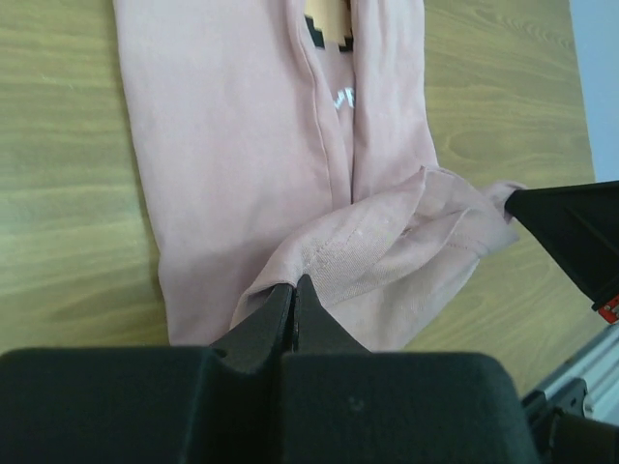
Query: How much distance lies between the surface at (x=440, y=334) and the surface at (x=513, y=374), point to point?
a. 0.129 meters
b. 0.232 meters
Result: a. 0.129 meters
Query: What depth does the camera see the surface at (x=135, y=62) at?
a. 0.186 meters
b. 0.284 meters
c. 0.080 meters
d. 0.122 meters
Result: a. 0.186 meters
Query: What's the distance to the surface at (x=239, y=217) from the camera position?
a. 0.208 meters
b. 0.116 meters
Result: a. 0.208 meters
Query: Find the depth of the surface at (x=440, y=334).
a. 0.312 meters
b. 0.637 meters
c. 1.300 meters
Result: a. 0.312 meters
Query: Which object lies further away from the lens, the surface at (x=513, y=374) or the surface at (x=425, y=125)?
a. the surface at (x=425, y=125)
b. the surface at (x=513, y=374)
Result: b. the surface at (x=513, y=374)
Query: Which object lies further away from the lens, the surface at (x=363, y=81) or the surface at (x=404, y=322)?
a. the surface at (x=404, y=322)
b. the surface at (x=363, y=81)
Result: b. the surface at (x=363, y=81)
